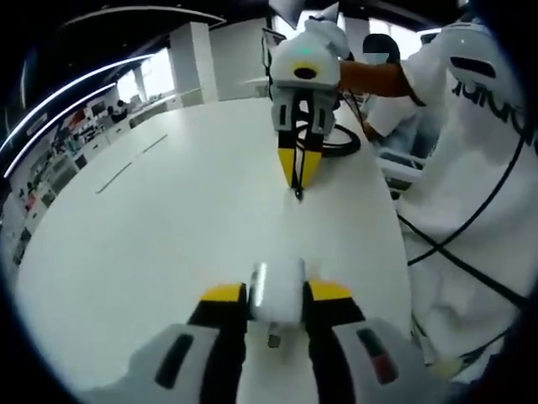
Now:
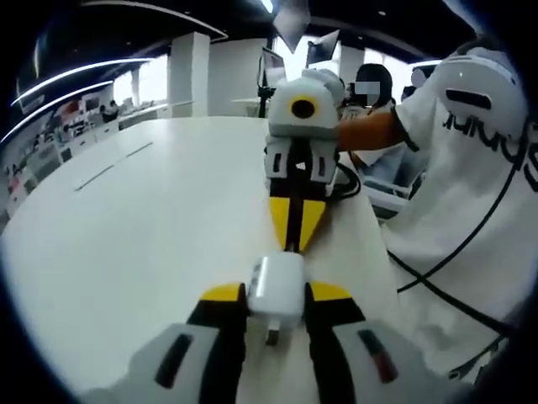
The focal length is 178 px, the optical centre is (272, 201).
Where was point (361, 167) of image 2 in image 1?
[377, 138]
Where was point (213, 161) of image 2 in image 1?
[226, 145]
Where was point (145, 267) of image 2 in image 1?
[170, 252]
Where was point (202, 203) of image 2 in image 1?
[219, 187]
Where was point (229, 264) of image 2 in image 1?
[247, 242]
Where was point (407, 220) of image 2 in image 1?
[422, 190]
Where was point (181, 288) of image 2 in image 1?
[204, 268]
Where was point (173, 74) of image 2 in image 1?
[177, 65]
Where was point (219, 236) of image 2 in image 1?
[237, 216]
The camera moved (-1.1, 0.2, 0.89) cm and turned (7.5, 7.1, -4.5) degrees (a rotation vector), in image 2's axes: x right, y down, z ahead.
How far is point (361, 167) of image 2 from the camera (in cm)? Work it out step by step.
In image 1: (377, 138)
Lens distortion: too large to triangulate
Depth ≈ 76.1 cm
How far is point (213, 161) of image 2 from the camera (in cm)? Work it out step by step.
In image 1: (226, 145)
Lens distortion: small
Corrected for the turn = (226, 145) rotated by (-7.5, -7.1, 4.5) degrees = (207, 164)
Shift in x = 207 − 213 = -6 px, too small to triangulate
Depth ≈ 33.1 cm
